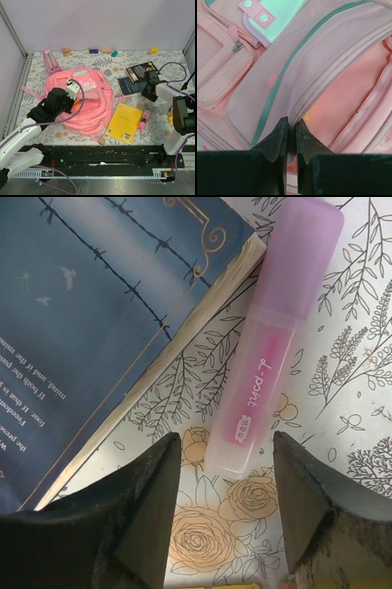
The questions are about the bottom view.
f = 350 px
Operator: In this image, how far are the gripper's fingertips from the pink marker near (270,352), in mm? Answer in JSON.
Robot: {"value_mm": 41}
